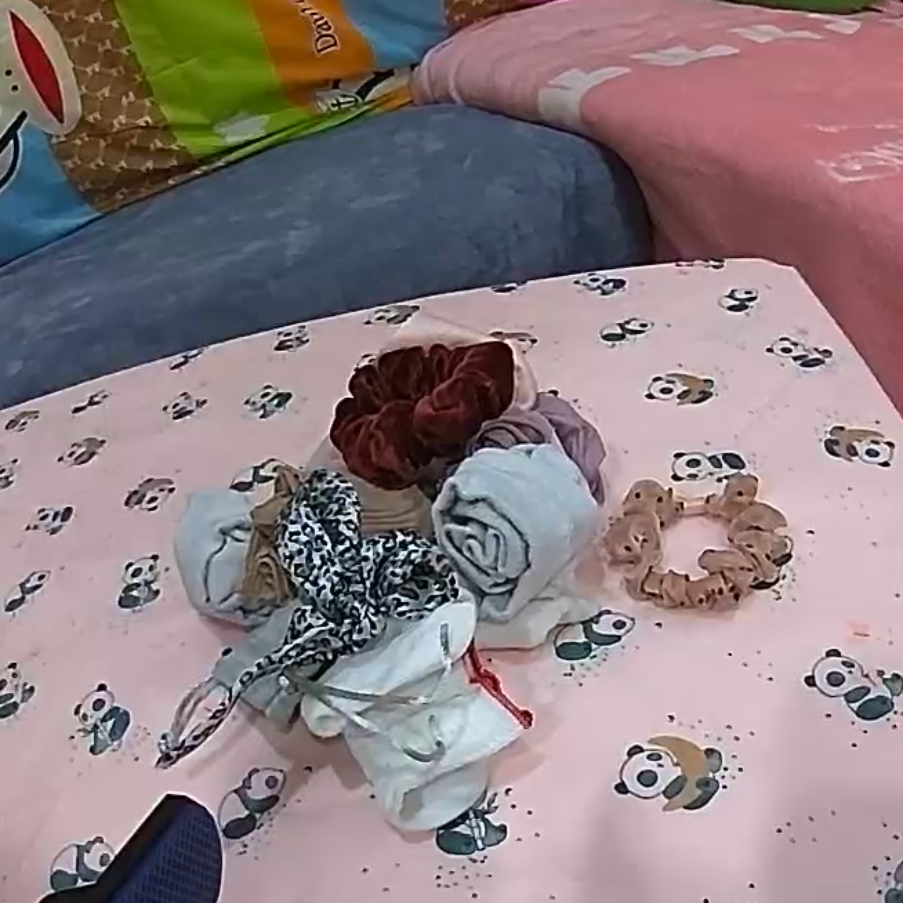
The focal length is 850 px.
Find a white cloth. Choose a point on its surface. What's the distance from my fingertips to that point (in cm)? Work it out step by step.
Where the fingertips would meet: at (567, 773), depth ≈ 13.1 cm
White cloth: at (408, 709), depth ≈ 27.1 cm
Ahead = object depth - fingertip depth = 27.1 - 13.1 = 14.0 cm
Right of the fingertips ≈ -5.2 cm
Down from the fingertips ≈ 1.6 cm
Straight-line distance = √(ahead² + right² + down²) = √(14.0² + (-5.2)² + 1.6²) = 15.0 cm
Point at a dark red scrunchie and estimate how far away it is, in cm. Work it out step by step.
Position in the image: (408, 416)
Opposite edges: (342, 456), (508, 345)
Apparent size = √((508 - 342)² + (456 - 345)²) = 200 px
Physical size ≈ 8.3 cm
Distance from the camera = focal length · physical size / apparent size = 850 · 8.3 / 200 = 35.3 cm
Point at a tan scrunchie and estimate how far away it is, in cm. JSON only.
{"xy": [753, 552], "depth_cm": 33.3}
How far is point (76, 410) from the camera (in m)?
0.533
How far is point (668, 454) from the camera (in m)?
0.405
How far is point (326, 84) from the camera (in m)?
0.940
